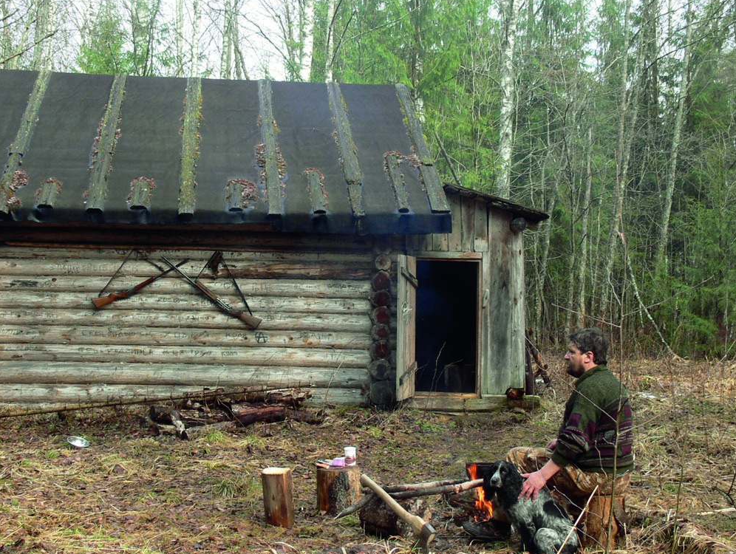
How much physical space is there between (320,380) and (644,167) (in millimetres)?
16431

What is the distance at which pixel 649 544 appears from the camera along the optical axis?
436cm

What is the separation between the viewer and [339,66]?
2155 cm

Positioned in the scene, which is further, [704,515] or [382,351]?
[382,351]

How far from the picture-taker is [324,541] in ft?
15.3

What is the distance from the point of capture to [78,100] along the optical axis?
32.9ft

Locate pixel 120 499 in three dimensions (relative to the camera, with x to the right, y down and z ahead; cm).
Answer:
(-216, 194, 547)

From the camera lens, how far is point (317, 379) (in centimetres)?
892

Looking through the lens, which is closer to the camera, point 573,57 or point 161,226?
point 161,226

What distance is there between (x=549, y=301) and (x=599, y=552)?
16.1 meters

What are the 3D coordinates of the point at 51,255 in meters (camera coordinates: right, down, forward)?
(-4.30, -0.30, 8.66)

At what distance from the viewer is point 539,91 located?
19.0 metres

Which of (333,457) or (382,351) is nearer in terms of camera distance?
(333,457)

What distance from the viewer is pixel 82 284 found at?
866cm

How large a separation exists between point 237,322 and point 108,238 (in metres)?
2.08

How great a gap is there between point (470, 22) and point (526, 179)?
4.83 m

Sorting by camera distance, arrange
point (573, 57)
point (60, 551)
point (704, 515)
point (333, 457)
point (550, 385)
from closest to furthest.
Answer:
point (60, 551), point (704, 515), point (333, 457), point (550, 385), point (573, 57)

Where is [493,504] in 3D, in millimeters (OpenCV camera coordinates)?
(917, 1668, 4713)

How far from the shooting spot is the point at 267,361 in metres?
8.86

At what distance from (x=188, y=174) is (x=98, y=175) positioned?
3.83 feet

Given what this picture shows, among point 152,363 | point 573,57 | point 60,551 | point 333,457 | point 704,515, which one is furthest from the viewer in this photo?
point 573,57

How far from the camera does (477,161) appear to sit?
57.6ft

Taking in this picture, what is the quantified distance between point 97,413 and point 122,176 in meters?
3.19
